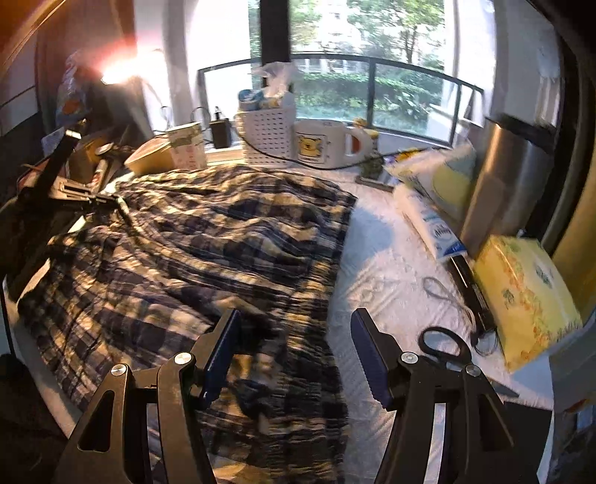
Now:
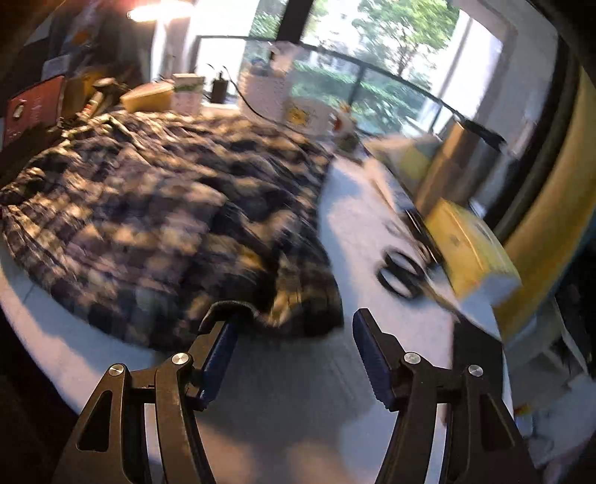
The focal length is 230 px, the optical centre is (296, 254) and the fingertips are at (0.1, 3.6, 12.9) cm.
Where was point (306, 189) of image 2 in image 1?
[319, 264]
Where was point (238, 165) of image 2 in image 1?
[233, 250]
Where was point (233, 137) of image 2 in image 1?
[232, 200]
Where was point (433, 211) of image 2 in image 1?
[482, 253]
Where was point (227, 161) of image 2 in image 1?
[223, 241]
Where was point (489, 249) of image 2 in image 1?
[550, 302]
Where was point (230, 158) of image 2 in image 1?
[226, 237]
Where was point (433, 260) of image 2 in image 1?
[482, 327]
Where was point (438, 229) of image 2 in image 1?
[490, 277]
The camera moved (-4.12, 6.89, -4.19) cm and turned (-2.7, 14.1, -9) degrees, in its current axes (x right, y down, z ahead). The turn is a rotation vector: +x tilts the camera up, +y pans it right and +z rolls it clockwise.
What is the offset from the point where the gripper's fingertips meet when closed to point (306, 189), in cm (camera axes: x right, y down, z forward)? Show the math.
Match in image 1: (319, 264)
Lens distortion: small
Without the rotation = (319, 264) rotated by (2.7, -14.1, 9) degrees = (261, 252)
Disparity in y = 252 - 189 = 63 px
Pixels from centre = 252 - 254 = -2 px
Depth = (focal length * move down - pixels from centre * move ahead) / disparity = (230 * 6.89 - (-2) * (-4.19)) / 63 = (1584.7 - 8.38) / 63 = 1576.32 / 63 = 25.0 cm
Right of the camera ≈ 1.2 cm
Down from the camera ≈ -7.3 cm
Offset = (right, down, depth) - fingertips = (1.2, -7.3, 25.0) - (0.1, 3.6, 12.9) = (1.1, -10.9, 12.1) cm
Between the fingers? no
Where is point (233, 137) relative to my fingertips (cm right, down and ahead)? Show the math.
Match in image 1: (232, 200)
Lens distortion: too large to triangulate
Depth by eye ≈ 28.3 cm
Right of the camera ≈ -8.7 cm
Down from the camera ≈ -16.4 cm
Offset = (right, down, depth) - fingertips = (-8.7, -16.4, 28.3) - (0.1, 3.6, 12.9) = (-8.8, -20.0, 15.4) cm
Between the fingers? no
